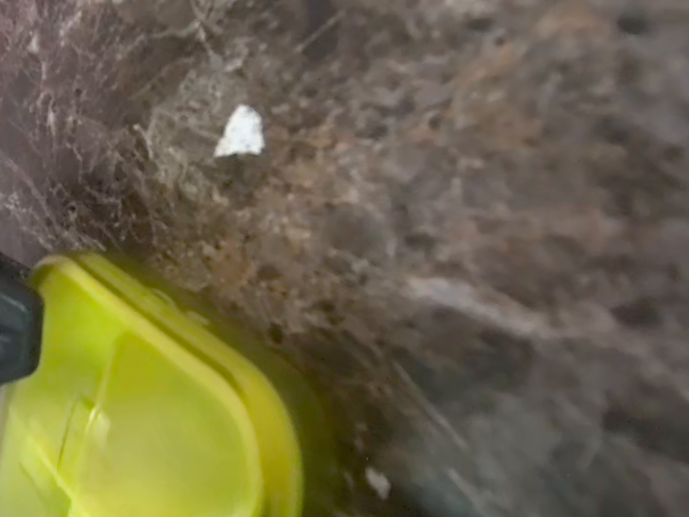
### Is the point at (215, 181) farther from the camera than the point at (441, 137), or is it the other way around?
the point at (215, 181)

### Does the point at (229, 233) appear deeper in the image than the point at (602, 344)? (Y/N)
Y

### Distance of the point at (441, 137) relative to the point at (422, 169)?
0.5 cm

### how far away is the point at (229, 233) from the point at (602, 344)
5.6 cm

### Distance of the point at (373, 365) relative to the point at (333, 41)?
4.6 cm

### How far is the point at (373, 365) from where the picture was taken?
9.9 cm

